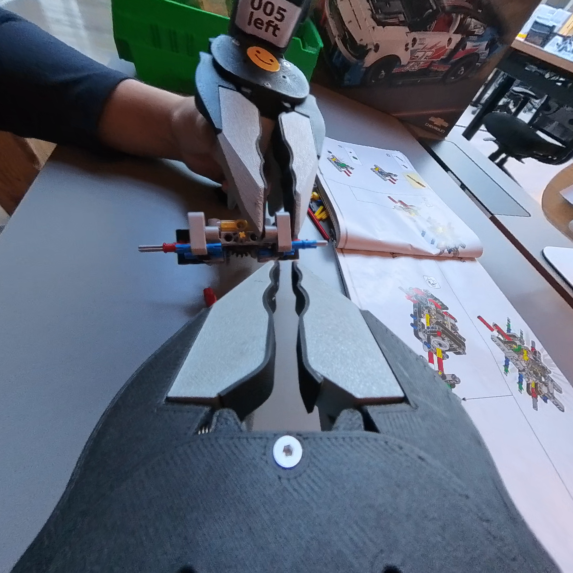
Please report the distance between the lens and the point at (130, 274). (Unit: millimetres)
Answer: approx. 196 mm
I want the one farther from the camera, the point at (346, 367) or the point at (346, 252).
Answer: the point at (346, 252)
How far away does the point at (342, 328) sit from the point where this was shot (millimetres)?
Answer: approx. 86 mm
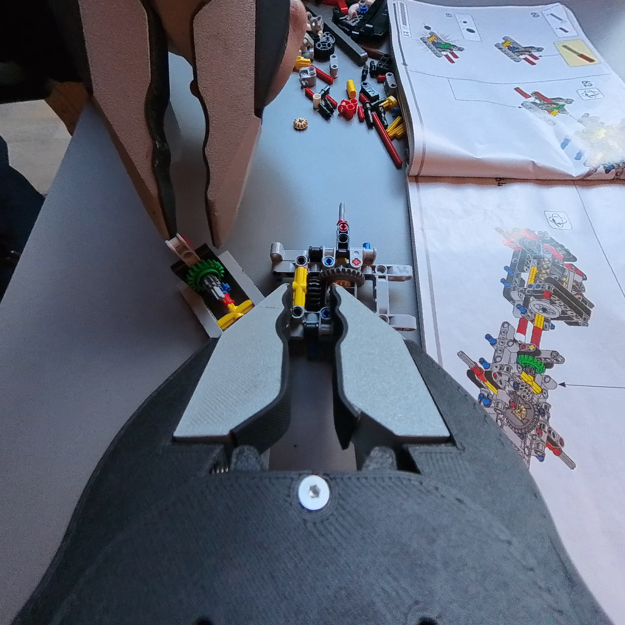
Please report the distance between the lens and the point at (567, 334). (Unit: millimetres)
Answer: approx. 157 mm
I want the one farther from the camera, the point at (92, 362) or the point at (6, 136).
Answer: the point at (6, 136)
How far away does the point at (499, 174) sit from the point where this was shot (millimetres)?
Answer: approx. 197 mm
